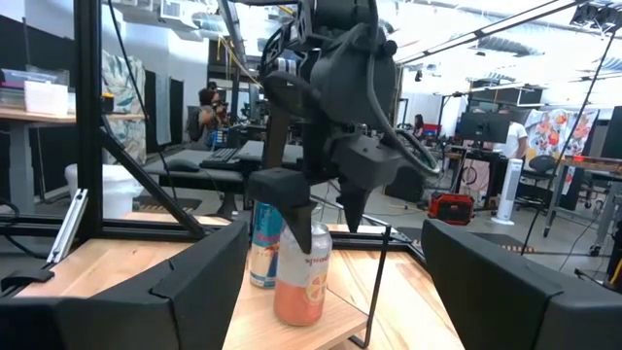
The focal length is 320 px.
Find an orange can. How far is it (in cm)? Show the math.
Pixel: (301, 267)
Opposite edges: (277, 270), (326, 276)
Span in the image = sqrt((326 - 277)^2 + (276 - 270)^2) = 49 px
Real span ≈ 6.3 cm
Distance = focal length * real span / span in the image = 320 * 6.3 / 49 = 41.1 cm
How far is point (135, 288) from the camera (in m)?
0.061
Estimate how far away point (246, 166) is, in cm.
122.5
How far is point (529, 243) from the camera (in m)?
3.505
